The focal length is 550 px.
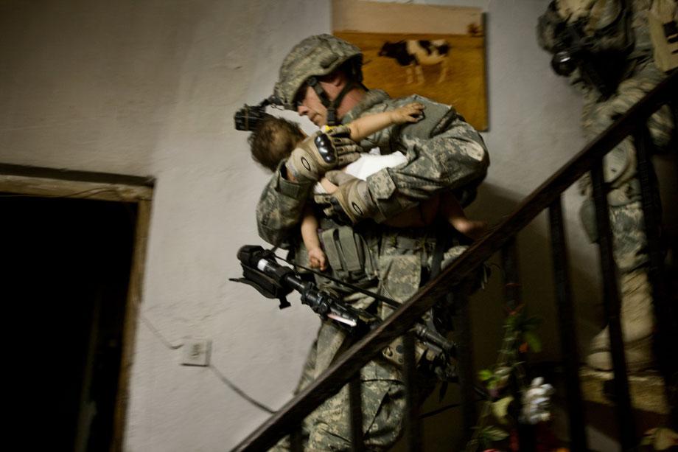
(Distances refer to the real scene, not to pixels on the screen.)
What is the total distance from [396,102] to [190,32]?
1.19 meters

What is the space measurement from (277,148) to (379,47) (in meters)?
0.95

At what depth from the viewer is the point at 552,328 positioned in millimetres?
2416

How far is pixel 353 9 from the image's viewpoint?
2559 mm

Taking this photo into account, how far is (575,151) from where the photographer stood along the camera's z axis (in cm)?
262

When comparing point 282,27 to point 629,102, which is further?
point 282,27

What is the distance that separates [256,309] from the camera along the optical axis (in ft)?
7.57

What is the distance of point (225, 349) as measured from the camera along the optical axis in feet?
7.38

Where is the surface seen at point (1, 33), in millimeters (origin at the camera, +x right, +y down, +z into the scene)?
(-1403, -799, 2297)

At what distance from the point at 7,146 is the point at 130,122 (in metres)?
0.49

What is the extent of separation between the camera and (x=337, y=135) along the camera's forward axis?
1690mm

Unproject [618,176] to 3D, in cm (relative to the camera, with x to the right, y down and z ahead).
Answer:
(97, -17, 192)

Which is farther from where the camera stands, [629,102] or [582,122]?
[582,122]

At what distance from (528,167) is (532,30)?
0.70 m

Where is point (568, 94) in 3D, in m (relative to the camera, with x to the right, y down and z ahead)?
(1.11, -0.63, 2.68)

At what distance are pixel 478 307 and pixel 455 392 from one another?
1.24 ft

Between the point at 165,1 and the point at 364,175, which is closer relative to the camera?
the point at 364,175

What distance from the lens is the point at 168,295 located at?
7.42 ft

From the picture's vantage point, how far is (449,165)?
5.11 feet

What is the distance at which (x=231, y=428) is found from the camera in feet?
7.18

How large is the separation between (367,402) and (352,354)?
33cm
